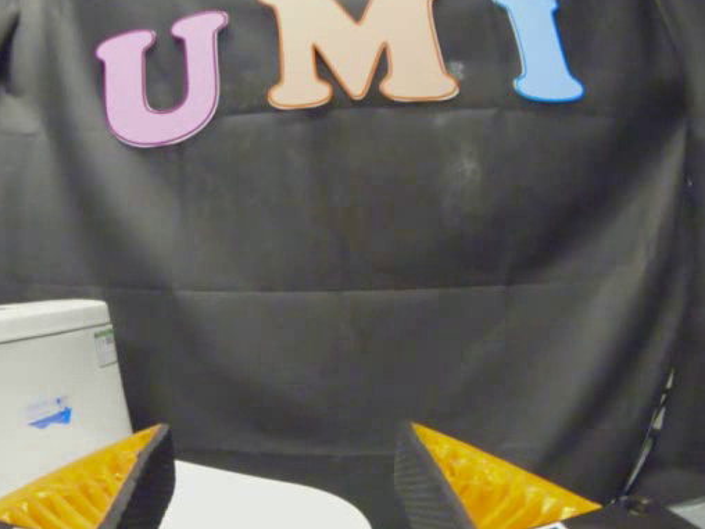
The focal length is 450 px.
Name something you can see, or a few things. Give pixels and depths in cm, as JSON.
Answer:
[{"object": "white tank", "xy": [11, 393], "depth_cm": 44.5}]

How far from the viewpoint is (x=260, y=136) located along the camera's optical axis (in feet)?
2.552

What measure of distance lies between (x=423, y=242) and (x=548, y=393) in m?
0.416

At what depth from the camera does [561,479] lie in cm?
78.3

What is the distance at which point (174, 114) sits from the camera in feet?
2.541

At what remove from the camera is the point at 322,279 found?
31.61 inches

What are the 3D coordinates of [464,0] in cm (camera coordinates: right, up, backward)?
(23.9, 58.6, -73.2)

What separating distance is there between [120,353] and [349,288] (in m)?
0.480

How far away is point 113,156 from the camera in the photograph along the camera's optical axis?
0.788 meters

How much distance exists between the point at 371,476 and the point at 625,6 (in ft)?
4.205

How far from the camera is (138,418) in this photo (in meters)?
0.810

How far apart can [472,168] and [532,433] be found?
1.915 feet

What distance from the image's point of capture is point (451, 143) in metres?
0.771

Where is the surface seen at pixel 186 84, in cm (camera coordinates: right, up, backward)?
(-30.7, 39.8, -76.3)

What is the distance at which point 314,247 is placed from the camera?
80.0 cm
